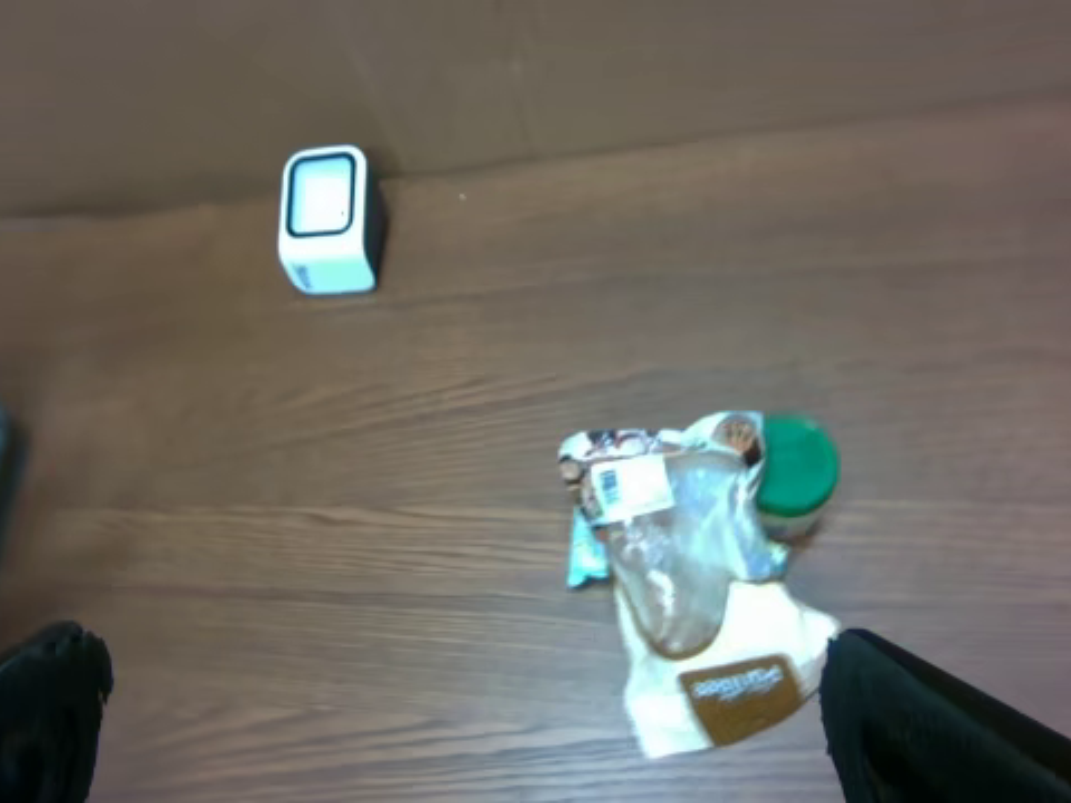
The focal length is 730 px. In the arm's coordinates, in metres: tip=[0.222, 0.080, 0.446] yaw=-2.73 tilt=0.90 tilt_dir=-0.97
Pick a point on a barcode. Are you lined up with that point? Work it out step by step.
Barcode: pixel (610, 476)
Going straight down, the gripper lands at: (632, 731)
Error right in the image ~ 0.001 m
Error up in the image ~ 0.155 m
Image right, in the arm's axes = (cos(yaw), sin(yaw)) = (cos(-2.73), sin(-2.73)) = (-0.916, -0.400)
Image up, in the arm's axes = (-sin(yaw), cos(yaw)) = (0.400, -0.916)
Move = error right * image right + error up * image up = 0.001 * (-0.916, -0.400) + 0.155 * (0.400, -0.916) = (0.061, -0.142) m
Goal = tip + move = (0.222, 0.080) + (0.061, -0.142) = (0.283, -0.062) m
Distance to move = sqrt(0.061**2 + (-0.142)**2) = 0.155 m
Lined up (within 0.02 m)? 0.155 >= 0.02, so no
